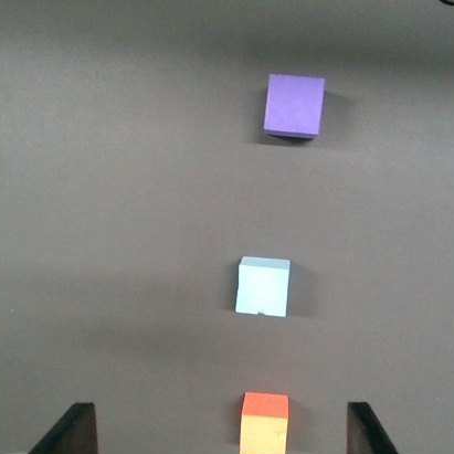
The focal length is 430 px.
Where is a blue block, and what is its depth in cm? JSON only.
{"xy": [263, 286], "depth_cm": 50.8}
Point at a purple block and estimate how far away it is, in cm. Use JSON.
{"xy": [294, 105], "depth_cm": 47.5}
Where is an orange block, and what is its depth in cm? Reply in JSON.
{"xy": [264, 425], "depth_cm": 55.6}
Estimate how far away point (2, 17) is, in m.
0.540
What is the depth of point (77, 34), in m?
0.536
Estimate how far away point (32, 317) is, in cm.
62.2
